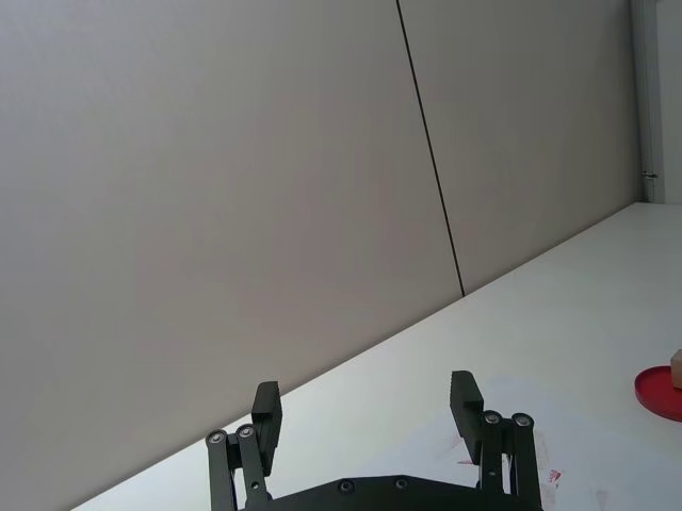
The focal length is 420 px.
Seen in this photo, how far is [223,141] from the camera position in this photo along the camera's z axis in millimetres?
431

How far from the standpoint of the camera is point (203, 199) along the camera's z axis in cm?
42.8

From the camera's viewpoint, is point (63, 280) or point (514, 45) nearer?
point (63, 280)

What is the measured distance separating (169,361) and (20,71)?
0.960 ft

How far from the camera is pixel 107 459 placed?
41.4 centimetres

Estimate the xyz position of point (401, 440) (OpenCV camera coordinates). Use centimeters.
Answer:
(5.3, 17.4, 38.1)

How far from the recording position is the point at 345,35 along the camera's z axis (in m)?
0.48

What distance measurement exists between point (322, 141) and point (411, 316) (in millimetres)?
259

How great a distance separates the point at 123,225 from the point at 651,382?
19.89 inches

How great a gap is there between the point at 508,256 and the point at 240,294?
0.41 m

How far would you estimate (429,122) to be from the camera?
54.2 centimetres

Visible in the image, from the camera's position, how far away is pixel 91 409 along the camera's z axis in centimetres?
40.3

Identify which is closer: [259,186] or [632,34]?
[259,186]

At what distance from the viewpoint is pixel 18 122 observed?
1.159ft

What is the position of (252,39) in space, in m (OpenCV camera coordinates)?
(-0.094, -0.217, 0.432)

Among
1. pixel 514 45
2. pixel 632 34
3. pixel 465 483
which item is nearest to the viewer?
pixel 465 483

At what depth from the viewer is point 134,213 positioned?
15.80 inches

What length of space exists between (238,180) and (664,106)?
70.7 centimetres

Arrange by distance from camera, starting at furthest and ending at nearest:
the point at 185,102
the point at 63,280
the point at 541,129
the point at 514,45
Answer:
the point at 541,129 > the point at 514,45 > the point at 185,102 > the point at 63,280

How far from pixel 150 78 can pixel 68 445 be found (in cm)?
35.9

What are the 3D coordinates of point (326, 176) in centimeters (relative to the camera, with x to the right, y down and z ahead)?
(-1.9, -8.4, 48.6)

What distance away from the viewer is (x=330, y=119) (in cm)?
48.1

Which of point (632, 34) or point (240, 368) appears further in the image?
point (632, 34)
